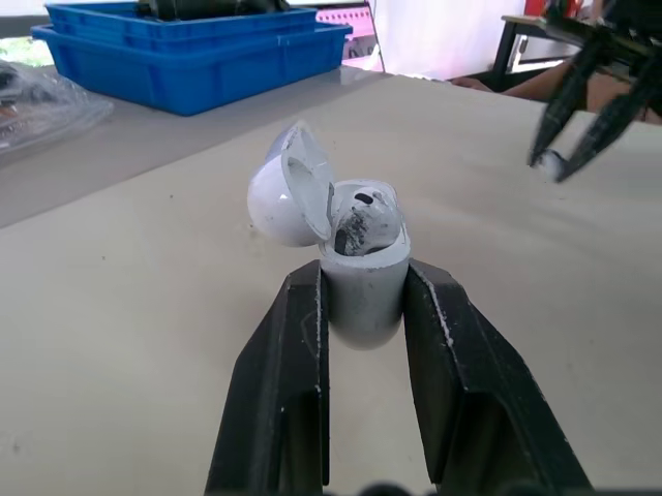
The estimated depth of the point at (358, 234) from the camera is 8.6 centimeters.
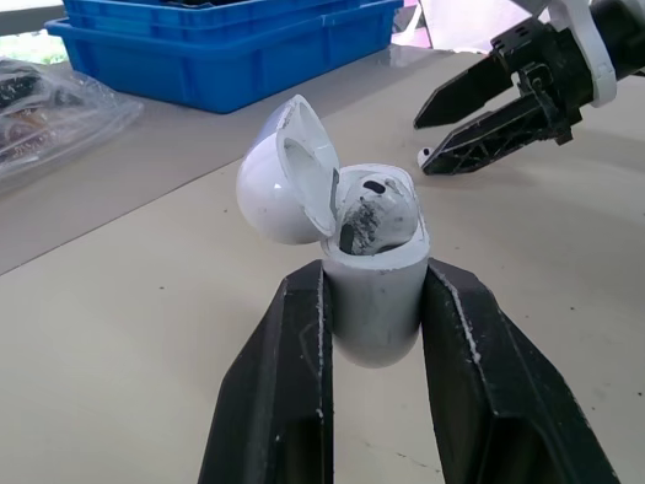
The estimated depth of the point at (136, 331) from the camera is 19.6 centimeters.
